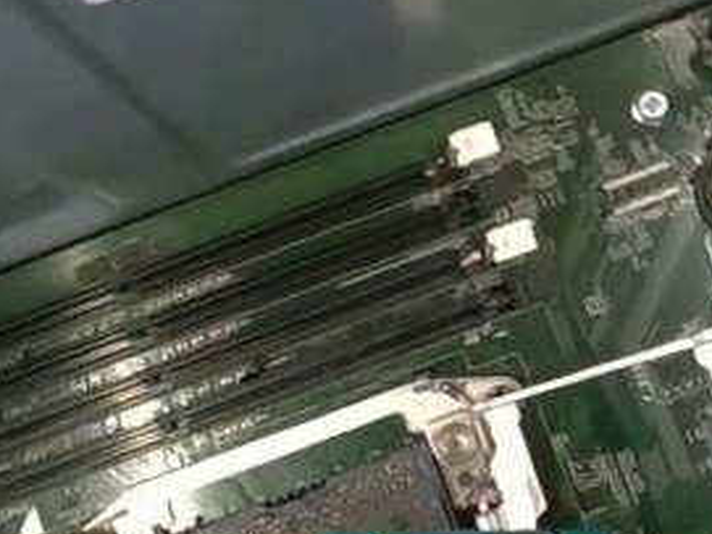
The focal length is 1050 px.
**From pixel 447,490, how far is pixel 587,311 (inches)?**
1.9 inches.

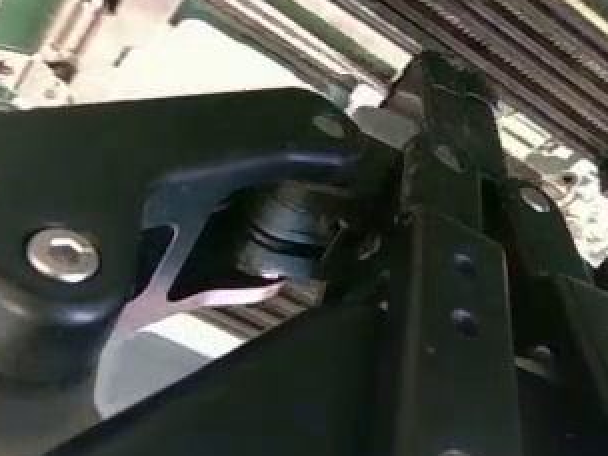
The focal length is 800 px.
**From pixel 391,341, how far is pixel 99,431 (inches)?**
1.1 inches.

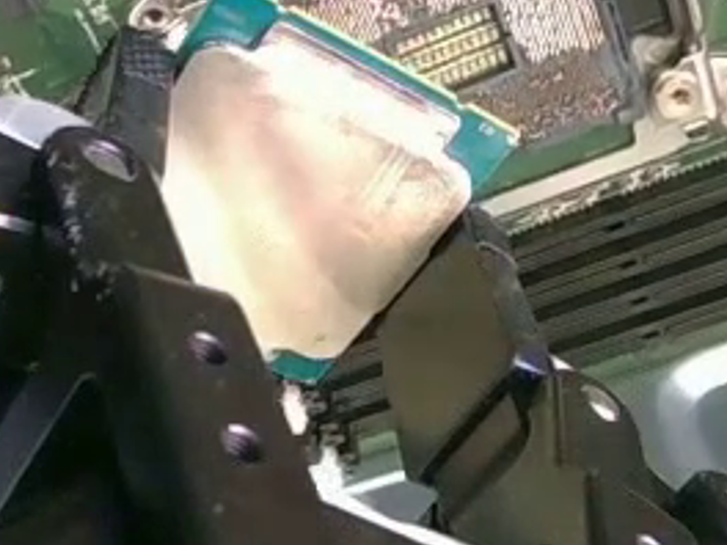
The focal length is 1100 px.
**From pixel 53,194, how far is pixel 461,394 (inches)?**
2.2 inches.

